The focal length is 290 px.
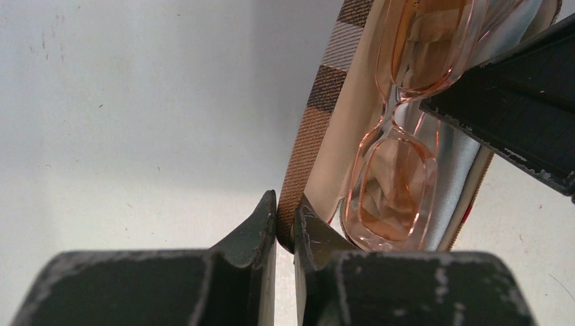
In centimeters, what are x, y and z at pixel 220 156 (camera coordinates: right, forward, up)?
(-4.5, 19.0, 0.5)

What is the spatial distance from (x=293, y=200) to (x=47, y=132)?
0.194 meters

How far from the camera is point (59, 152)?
0.664 feet

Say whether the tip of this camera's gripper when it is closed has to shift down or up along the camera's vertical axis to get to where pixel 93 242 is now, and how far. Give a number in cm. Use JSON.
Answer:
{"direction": "down", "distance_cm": 3.9}

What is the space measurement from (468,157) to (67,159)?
10.23 inches

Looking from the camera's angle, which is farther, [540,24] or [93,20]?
[93,20]

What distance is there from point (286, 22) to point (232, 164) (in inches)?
3.66

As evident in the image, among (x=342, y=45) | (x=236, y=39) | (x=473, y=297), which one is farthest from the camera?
(x=236, y=39)

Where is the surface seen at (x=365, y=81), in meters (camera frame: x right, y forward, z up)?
(0.040, 0.153, 0.043)

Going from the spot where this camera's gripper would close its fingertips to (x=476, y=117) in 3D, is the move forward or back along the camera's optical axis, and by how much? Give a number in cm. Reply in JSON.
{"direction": "back", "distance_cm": 2.6}

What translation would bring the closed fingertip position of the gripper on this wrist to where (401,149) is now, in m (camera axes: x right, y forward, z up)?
(0.064, 0.014, 0.026)

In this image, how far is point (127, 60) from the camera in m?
0.187

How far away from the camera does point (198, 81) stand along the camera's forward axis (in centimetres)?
18.4

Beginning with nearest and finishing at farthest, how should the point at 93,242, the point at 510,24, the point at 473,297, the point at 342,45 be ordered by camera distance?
the point at 473,297 → the point at 342,45 → the point at 510,24 → the point at 93,242

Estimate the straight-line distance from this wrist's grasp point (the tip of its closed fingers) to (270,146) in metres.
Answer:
0.047

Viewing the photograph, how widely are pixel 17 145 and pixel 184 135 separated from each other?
125 millimetres

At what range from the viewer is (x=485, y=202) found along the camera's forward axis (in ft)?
0.579

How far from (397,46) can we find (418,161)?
0.208 feet

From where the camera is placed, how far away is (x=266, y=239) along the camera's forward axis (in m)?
0.088

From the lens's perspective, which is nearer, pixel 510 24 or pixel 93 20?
pixel 510 24

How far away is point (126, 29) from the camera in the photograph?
18.4 centimetres

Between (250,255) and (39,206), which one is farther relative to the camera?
(39,206)

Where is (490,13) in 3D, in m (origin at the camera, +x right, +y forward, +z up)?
(0.096, 0.137, 0.071)

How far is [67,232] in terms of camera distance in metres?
0.212

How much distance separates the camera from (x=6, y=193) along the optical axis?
21.2 cm

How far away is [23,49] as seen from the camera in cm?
19.3

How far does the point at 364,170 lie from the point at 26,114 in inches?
9.11
